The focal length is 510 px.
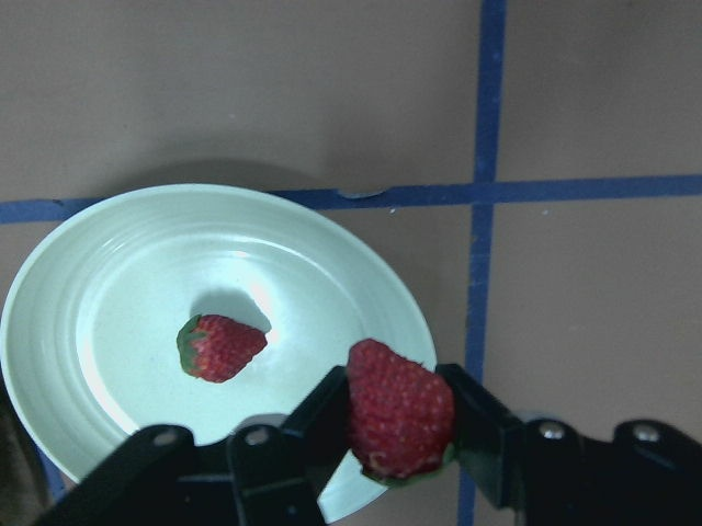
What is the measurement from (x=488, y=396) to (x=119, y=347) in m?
0.184

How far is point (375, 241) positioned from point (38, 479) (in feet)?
0.770

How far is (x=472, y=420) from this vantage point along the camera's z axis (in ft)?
0.404

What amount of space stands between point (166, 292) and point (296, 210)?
78mm

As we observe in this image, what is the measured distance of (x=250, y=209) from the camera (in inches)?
8.07

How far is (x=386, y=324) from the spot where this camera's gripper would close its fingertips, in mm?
73

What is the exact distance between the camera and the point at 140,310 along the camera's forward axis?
0.233m

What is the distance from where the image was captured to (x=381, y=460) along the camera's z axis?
120 millimetres

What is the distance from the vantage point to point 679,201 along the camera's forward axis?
0.222 metres

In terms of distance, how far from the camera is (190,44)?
19.5cm

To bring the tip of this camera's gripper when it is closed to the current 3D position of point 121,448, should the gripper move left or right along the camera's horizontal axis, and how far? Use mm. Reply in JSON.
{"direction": "left", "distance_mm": 58}

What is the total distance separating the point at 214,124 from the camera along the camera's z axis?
20.7 cm

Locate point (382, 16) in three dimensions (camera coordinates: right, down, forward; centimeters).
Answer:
(0.8, -9.2, 19.2)

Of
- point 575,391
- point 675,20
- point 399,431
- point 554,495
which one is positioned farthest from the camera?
point 575,391

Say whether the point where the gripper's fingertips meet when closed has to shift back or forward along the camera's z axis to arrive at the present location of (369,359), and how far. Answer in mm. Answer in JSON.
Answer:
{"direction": "back", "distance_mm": 23}

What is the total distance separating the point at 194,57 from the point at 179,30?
0.035 feet

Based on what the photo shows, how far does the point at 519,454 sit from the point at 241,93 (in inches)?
6.48

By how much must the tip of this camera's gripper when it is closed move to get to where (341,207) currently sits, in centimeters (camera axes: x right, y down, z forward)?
(-1.9, -6.2, 6.2)

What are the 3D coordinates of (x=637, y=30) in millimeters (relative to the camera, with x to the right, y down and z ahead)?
(106, -88, 194)

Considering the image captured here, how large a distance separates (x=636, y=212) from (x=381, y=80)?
0.411 feet

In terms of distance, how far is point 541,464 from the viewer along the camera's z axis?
0.094m

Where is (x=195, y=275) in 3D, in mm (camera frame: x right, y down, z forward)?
(-73, 6, 227)

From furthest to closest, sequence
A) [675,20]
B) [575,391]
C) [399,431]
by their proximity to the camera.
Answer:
[575,391], [675,20], [399,431]

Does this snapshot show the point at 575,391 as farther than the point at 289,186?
Yes

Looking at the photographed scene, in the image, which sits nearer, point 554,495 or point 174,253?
point 554,495

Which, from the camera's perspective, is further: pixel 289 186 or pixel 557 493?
pixel 289 186

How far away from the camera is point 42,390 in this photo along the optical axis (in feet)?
0.771
